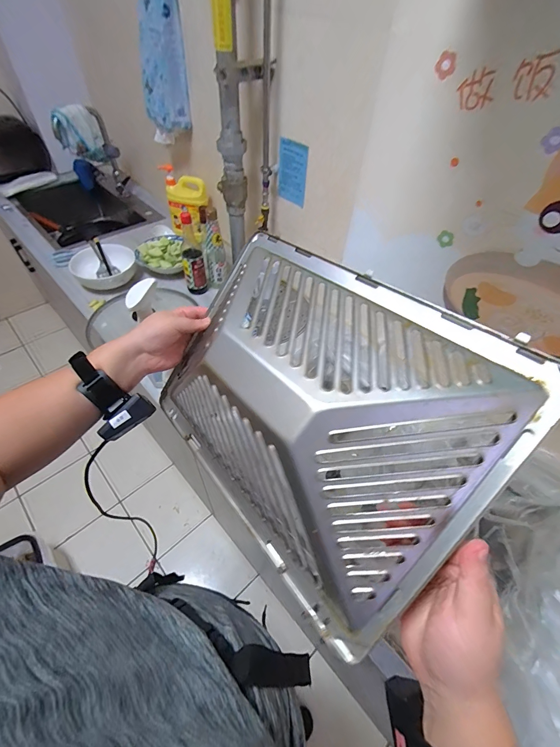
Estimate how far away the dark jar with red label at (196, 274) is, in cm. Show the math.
Opposite edges: (190, 247), (198, 295)
Actual size ≈ 15.4 cm
Size in the image = √((198 - 190)² + (295 - 247)²) = 49 px
Focal length ≈ 330 px
Distance from the camera = focal length × actual size / size in the image = 330 × 15.4 / 49 = 103.7 cm
